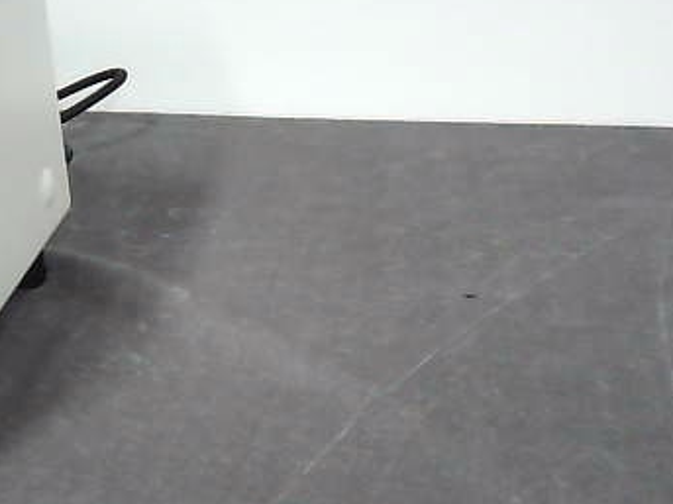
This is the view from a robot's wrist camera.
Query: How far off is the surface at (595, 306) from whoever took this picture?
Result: approx. 45.0 centimeters
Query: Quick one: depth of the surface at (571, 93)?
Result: approx. 70.6 centimeters
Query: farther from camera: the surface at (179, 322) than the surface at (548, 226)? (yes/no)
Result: no
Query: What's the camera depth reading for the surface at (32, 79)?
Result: approx. 39.9 centimeters
